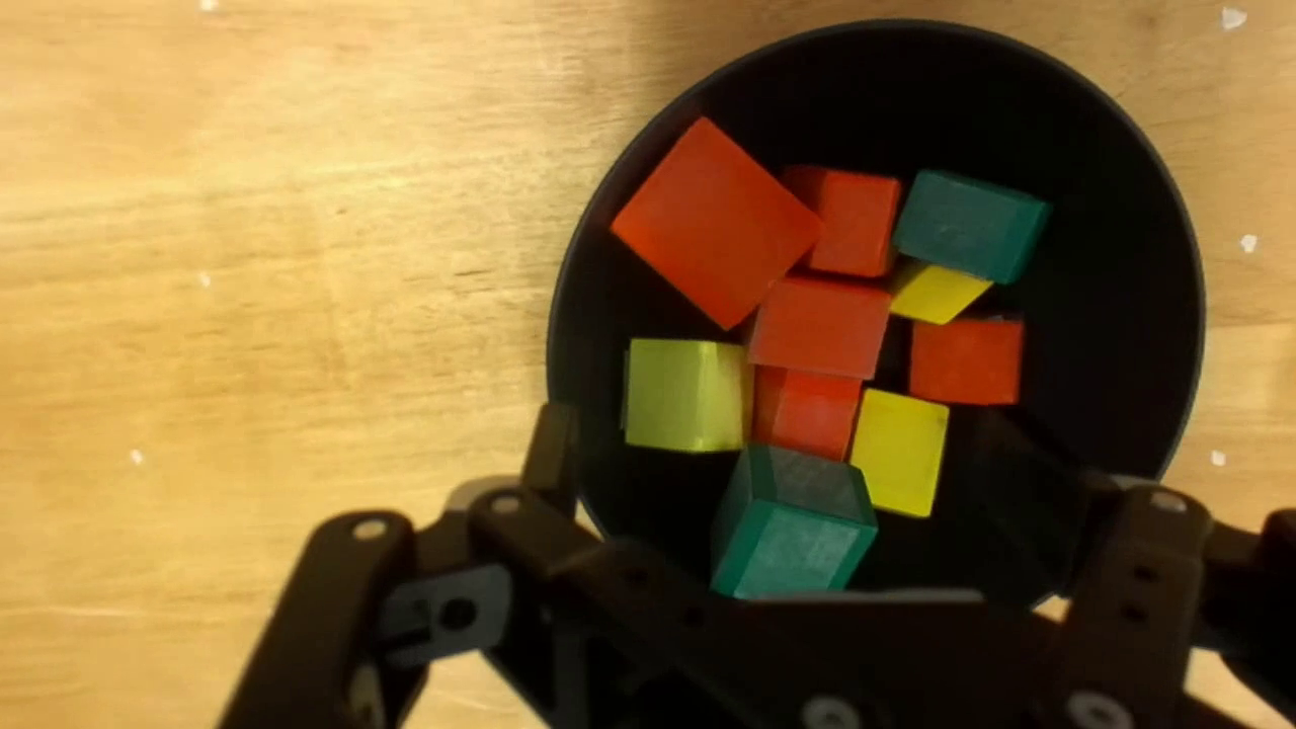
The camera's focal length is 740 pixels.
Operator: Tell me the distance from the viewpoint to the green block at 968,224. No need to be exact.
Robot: About 207 millimetres
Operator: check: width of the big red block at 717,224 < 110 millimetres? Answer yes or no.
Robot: Yes
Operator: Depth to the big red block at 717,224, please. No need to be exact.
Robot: About 206 millimetres
